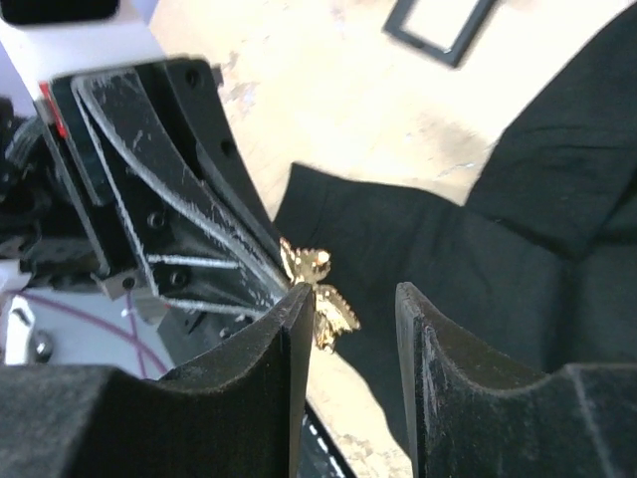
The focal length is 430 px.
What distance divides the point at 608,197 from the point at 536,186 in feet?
0.12

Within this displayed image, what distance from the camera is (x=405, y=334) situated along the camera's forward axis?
11.3 cm

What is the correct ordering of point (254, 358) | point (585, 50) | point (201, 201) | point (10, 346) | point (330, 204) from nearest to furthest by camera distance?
point (254, 358) < point (201, 201) < point (585, 50) < point (330, 204) < point (10, 346)

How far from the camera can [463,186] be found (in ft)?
0.95

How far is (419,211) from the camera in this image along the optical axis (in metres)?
0.30

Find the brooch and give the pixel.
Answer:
(318, 289)

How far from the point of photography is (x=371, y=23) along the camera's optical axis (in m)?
0.34

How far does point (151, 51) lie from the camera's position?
197mm

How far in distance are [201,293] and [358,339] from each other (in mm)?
149

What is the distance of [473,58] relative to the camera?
28.5cm

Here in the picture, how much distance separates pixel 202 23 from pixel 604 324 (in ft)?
1.59

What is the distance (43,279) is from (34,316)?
492mm

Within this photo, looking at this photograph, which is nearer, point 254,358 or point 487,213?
point 254,358

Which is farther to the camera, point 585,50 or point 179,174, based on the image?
point 585,50

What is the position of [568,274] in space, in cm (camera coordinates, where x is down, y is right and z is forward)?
(2.0, 14.4, 23.5)

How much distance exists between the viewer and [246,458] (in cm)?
6.5

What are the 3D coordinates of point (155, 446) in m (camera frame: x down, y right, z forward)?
(0.020, -0.016, 0.044)

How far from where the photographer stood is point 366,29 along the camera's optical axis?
1.129 feet
